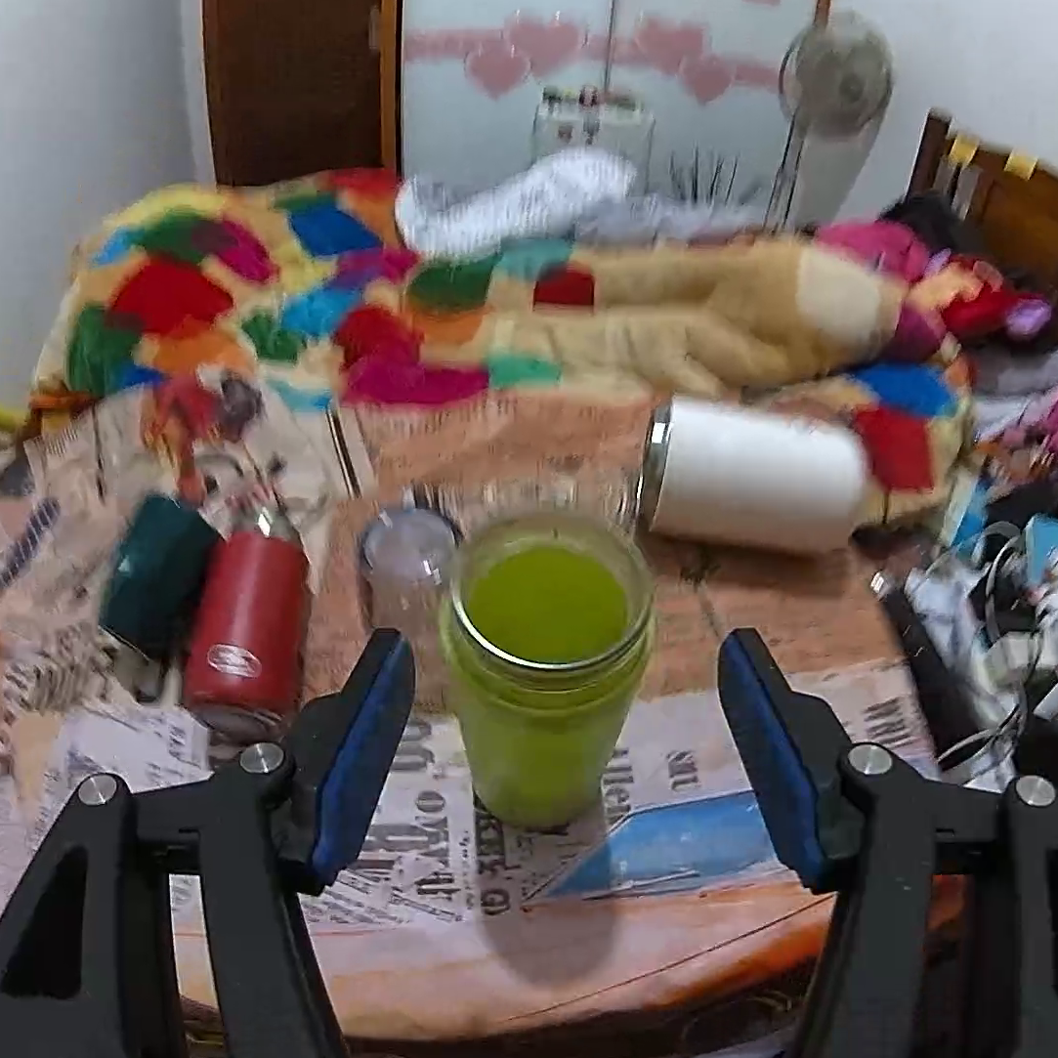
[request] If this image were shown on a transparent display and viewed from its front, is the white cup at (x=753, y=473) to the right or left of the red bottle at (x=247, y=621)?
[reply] right
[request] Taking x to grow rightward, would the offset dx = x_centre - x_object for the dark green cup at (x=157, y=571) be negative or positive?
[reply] positive
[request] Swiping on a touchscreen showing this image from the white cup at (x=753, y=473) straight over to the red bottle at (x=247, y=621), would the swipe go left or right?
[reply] left
